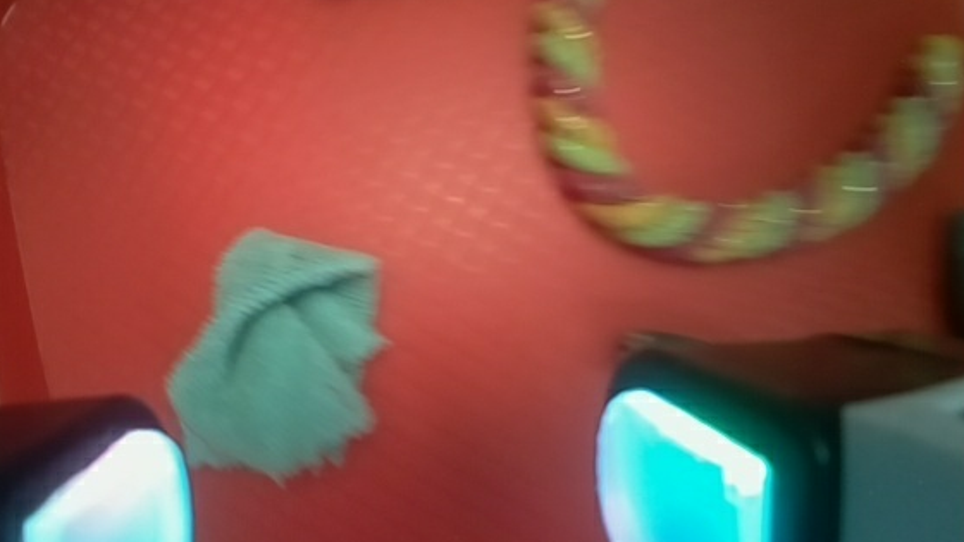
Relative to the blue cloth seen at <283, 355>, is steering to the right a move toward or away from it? Away from
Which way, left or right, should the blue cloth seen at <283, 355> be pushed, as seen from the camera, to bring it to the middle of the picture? Right
